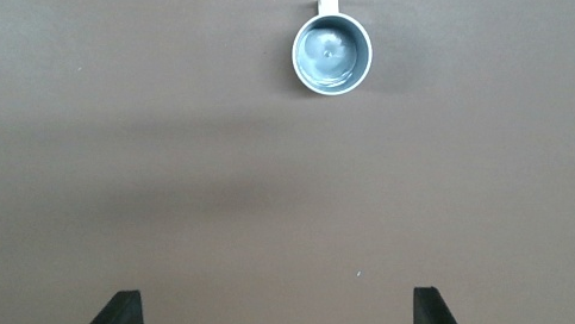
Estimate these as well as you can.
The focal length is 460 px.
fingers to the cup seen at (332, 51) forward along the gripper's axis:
40.8 cm
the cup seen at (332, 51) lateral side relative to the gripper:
right
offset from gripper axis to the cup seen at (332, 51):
right 4.2 cm, then up 10.5 cm
